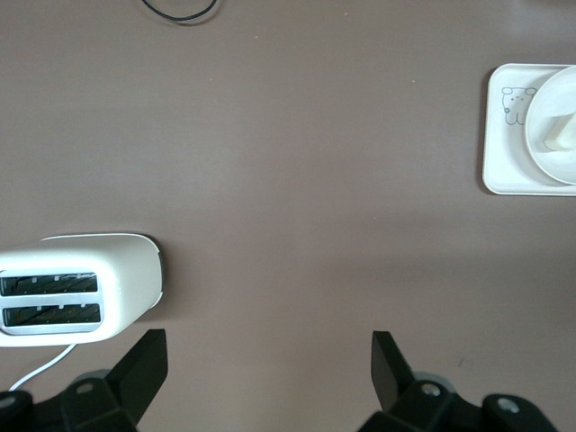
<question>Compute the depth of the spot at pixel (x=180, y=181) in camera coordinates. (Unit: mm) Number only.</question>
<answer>603</answer>
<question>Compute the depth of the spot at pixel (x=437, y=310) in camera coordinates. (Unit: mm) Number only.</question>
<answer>631</answer>
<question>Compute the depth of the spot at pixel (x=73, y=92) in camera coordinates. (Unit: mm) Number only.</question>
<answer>587</answer>
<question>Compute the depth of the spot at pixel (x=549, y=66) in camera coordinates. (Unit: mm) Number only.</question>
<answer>597</answer>
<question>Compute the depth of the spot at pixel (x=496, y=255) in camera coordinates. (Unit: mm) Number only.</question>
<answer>624</answer>
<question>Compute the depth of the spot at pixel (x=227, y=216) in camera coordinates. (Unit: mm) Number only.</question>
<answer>609</answer>
